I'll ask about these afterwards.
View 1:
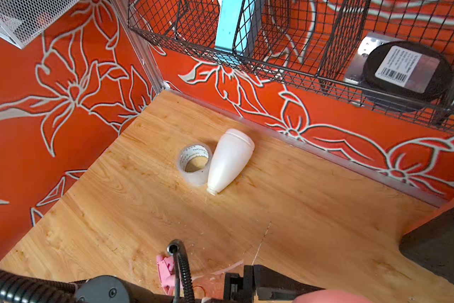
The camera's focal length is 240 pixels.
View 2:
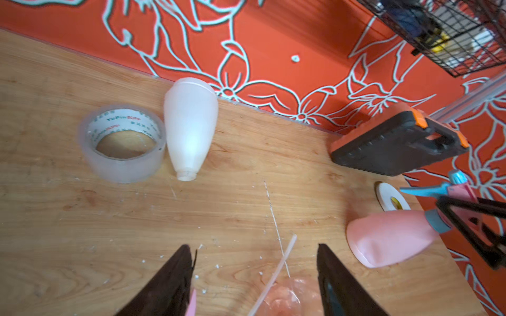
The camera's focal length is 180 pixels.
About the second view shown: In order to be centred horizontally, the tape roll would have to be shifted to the right.
